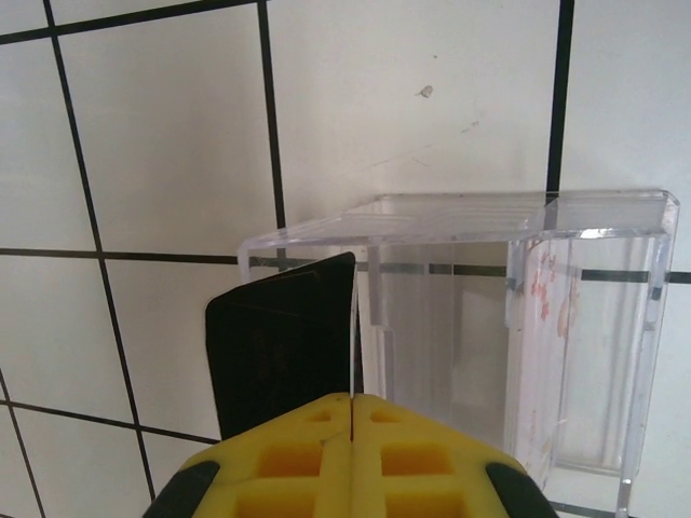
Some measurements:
Work out which of the point at (583, 83) and the point at (607, 408) is closer to the camera. Tell me briefly.
Answer: the point at (583, 83)
Taking 20 cm as the threshold, is the point at (390, 55) beyond it from the camera?
Answer: no
The point at (451, 132) is how far from the camera? (in centimeters) Tell me briefly.
Answer: Somewhere near 14.5 cm.
Give me the depth of the point at (661, 419). (in centimeters) Tell me briefly.
Answer: Looks like 15.1 cm.
How far does the camera sit from the point at (605, 316)? (in centimeters) Tell me briefly.
Answer: Depth: 14.7 cm.
Give me the depth of the point at (260, 126). (in centimeters) Tell me briefly.
Answer: 16.5 cm or so.
how far the point at (583, 83) from the point at (451, 132)
(in centimeters) Tell me briefly.
Answer: I'd say 4.1 cm.
